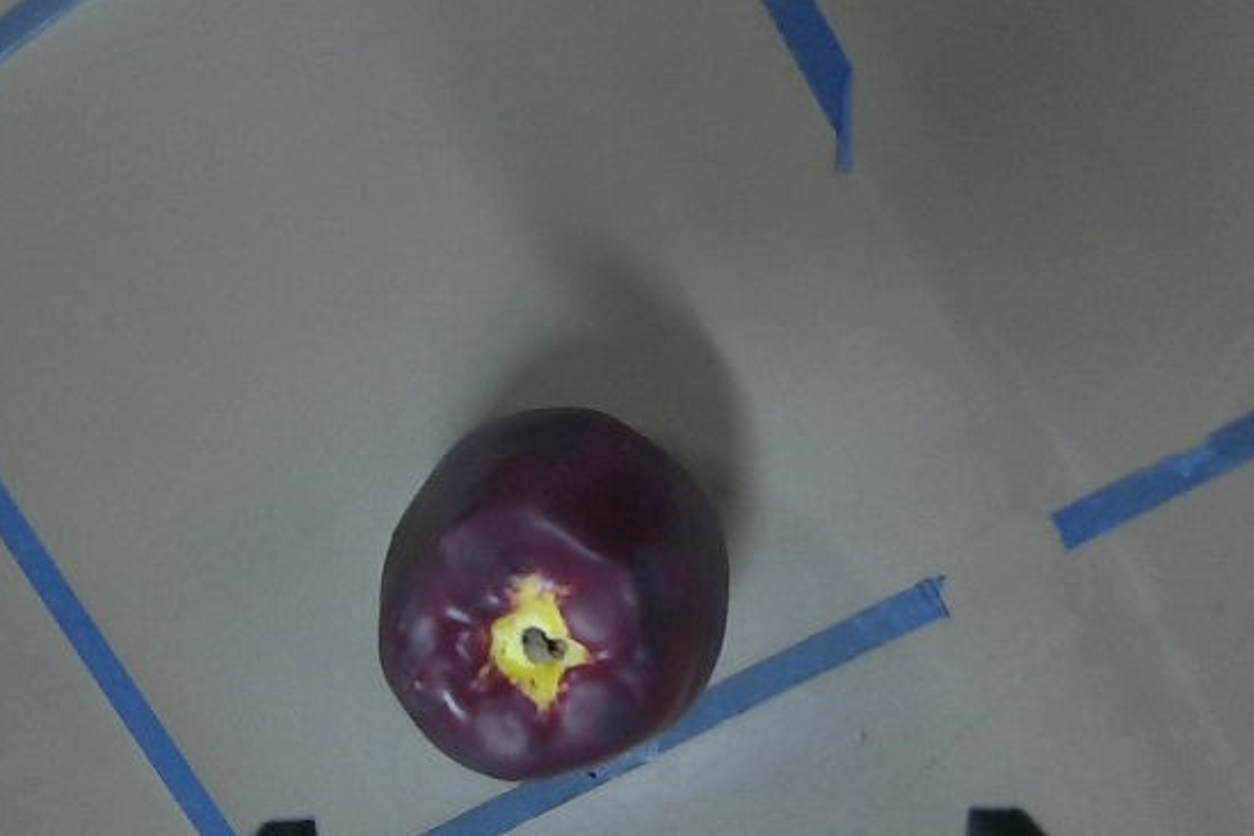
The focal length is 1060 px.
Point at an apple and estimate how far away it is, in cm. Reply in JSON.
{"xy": [556, 581], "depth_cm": 19.5}
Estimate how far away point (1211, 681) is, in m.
0.251
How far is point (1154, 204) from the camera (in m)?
0.233
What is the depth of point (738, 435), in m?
0.257
